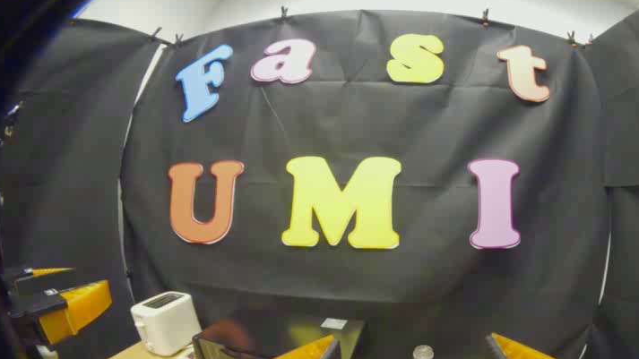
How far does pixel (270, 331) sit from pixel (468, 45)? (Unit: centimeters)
That's roughly 116.0 centimeters.
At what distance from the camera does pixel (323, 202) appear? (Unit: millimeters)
Approximately 865 millimeters.
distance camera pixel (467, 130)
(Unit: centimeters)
The camera is 77.4 centimeters from pixel (467, 130).
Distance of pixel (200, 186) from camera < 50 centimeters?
No
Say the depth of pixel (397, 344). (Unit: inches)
About 28.0 inches from the camera.
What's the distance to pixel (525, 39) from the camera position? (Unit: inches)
Approximately 30.7 inches.
